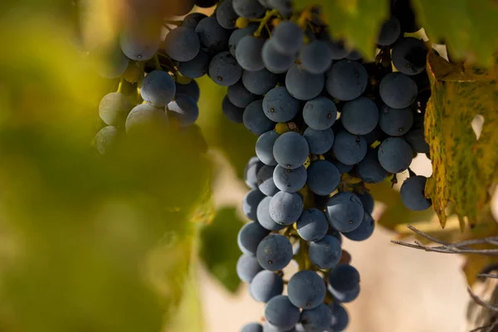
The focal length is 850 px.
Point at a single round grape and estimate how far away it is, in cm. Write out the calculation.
Pixel: (347, 80)
Edge pixels: (327, 90), (365, 70)
Apparent span = √((365 - 327)² + (90 - 70)²) = 43 px
Real span ≈ 1.4 cm
Depth = focal length · real span / apparent span = 850 · 1.4 / 43 = 27.7 cm
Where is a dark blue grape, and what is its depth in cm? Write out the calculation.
Pixel: (304, 83)
Edge pixels: (285, 78), (322, 89)
Apparent span = √((322 - 285)² + (89 - 78)²) = 39 px
Real span ≈ 1.3 cm
Depth = focal length · real span / apparent span = 850 · 1.3 / 39 = 28.3 cm
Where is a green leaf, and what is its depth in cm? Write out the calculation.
Pixel: (222, 247)
Edge pixels: (222, 209), (228, 290)
Apparent span = √((228 - 222)² + (290 - 209)²) = 81 px
Real span ≈ 3.8 cm
Depth = focal length · real span / apparent span = 850 · 3.8 / 81 = 39.9 cm
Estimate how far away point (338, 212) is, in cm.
30.1
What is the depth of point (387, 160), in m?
0.29
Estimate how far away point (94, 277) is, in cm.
17.8
